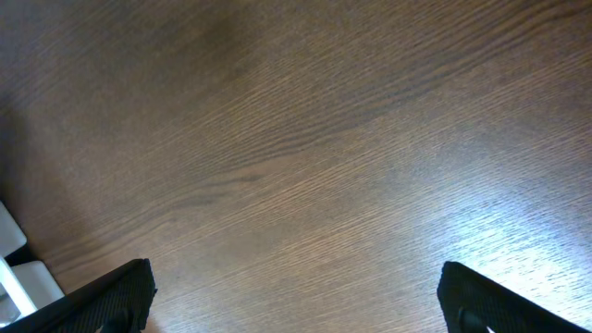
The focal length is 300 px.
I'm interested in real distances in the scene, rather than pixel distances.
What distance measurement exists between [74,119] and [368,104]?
11.16 inches

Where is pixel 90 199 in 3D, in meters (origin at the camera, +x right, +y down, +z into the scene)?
(-0.211, 0.035, 0.309)

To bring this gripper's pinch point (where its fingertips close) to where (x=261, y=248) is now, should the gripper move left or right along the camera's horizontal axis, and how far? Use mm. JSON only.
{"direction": "left", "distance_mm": 30}

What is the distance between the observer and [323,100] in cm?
25.2

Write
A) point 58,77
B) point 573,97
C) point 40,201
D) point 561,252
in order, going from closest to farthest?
1. point 573,97
2. point 561,252
3. point 58,77
4. point 40,201

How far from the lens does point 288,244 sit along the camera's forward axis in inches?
11.00

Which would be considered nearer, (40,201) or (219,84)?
(219,84)

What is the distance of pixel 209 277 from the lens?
0.301m

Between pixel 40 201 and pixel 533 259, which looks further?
pixel 40 201

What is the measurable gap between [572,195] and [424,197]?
110 millimetres

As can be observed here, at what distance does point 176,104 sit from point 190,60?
0.041 m

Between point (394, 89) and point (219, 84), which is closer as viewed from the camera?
point (394, 89)

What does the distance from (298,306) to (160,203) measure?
0.169 m

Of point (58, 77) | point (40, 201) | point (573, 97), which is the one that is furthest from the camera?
point (40, 201)

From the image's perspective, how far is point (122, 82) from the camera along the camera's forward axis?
279 mm

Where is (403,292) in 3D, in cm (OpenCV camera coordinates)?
(10.0, 11.5, 27.0)

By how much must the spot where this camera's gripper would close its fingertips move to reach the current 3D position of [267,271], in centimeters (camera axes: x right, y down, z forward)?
(-2.4, 6.7, 19.3)

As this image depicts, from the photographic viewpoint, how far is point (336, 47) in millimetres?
242

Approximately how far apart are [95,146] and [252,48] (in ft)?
0.609

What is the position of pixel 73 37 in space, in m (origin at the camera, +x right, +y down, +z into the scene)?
(-0.207, -0.120, 0.279)

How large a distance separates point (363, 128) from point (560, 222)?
17.4 cm

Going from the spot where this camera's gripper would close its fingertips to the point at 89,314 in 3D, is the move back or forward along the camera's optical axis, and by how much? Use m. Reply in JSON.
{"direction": "back", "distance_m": 0.028}

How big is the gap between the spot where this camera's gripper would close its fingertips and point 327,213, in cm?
17.6

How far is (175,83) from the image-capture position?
271 millimetres

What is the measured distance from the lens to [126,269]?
0.083 metres

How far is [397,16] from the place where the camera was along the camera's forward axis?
0.231 meters

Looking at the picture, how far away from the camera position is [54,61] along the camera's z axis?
288 mm
